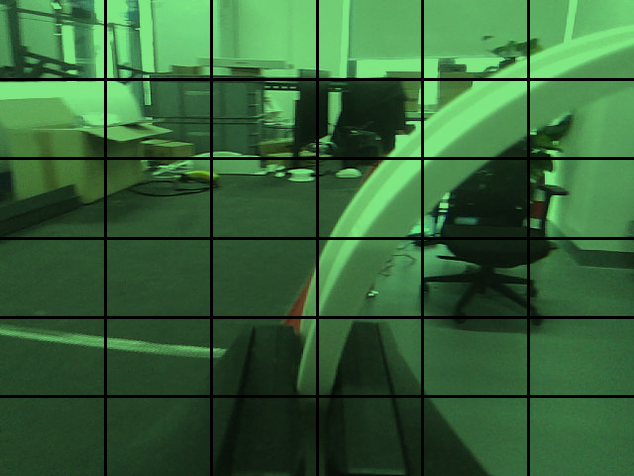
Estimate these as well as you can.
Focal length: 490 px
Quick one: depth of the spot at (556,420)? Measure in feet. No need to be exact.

5 ft

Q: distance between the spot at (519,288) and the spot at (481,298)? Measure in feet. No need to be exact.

1 ft

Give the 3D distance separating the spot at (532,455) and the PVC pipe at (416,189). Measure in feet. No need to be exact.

6 ft

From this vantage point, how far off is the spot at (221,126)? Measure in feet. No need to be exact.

8 ft

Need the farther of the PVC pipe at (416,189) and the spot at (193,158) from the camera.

the spot at (193,158)

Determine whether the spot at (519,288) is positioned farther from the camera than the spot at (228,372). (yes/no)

yes

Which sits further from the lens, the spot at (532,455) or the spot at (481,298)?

the spot at (481,298)

